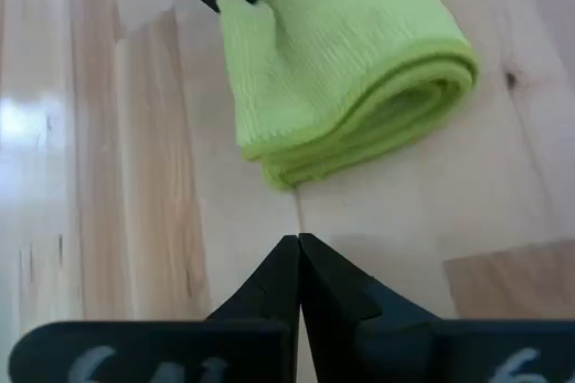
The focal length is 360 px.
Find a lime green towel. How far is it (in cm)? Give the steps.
Position in the image: (351, 56)
Edge pixels: (232, 90), (473, 54)
Apparent size = sqrt((473 - 232)^2 + (90 - 54)^2) = 244 px
True size: about 6.8 cm
Distance = focal length * true size / apparent size = 360 * 6.8 / 244 = 10.0 cm
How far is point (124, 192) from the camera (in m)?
0.177
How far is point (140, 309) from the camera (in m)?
0.160
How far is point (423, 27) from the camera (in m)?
0.092
